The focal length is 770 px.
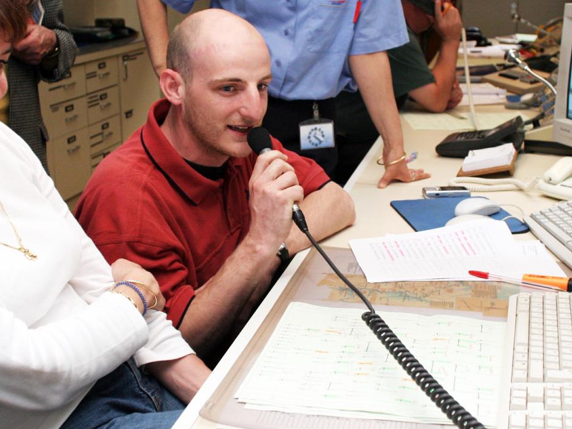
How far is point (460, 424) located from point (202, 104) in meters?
0.83

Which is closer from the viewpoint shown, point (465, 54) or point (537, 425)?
point (537, 425)

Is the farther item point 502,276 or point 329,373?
point 502,276

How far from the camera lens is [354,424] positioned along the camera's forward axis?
36.0 inches

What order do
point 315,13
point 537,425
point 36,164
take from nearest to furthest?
point 537,425 < point 36,164 < point 315,13

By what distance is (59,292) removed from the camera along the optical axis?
3.80 ft

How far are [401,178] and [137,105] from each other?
2963mm

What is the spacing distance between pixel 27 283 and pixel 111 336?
0.14 m

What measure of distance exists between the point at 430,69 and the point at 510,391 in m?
2.18

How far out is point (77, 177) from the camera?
396 centimetres

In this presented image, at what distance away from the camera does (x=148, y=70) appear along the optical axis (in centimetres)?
471

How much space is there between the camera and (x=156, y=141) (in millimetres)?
1451

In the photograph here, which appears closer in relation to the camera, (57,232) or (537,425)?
(537,425)

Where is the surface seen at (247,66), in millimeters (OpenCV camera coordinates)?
(-74, -283, 1455)

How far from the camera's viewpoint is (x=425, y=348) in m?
1.07

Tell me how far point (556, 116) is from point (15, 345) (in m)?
1.60

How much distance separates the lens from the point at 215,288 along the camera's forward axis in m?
1.35

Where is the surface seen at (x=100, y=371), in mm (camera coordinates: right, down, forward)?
(-251, 213, 1060)

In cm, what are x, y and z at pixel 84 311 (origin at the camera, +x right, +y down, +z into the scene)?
(-28, 13, 109)

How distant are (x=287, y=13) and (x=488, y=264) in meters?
0.96

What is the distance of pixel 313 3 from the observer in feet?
6.57

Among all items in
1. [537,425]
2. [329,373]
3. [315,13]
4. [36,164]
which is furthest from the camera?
[315,13]

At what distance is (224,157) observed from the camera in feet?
5.04
